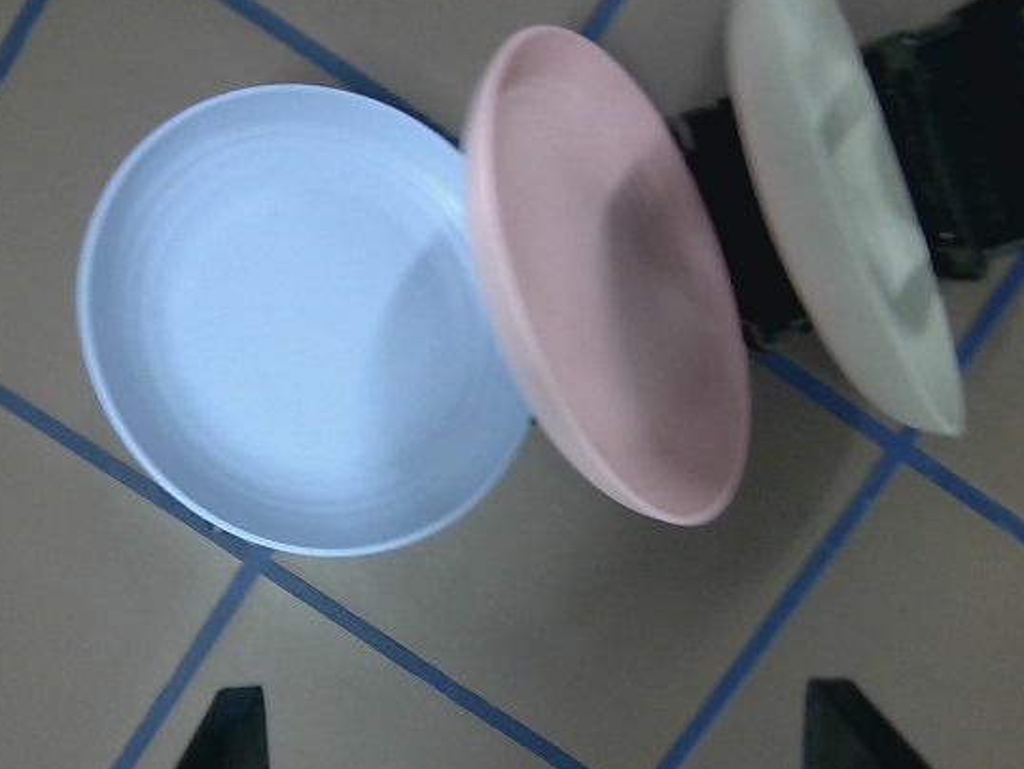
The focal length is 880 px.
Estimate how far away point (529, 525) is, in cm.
44.7
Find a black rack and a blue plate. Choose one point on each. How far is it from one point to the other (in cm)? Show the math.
Black rack: pixel (987, 137), depth ≈ 41.3 cm
Blue plate: pixel (298, 315), depth ≈ 43.0 cm
Gap across the image ≈ 33.8 cm
Depth gap = 43.0 − 41.3 = 1.7 cm
Straight-line distance = √(gap across the image² + depth gap²) = √(33.8² + 1.7²) = 33.8 cm
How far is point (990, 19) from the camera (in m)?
0.414
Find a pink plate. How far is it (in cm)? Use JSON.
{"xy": [610, 279], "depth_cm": 38.0}
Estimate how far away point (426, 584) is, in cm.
45.2
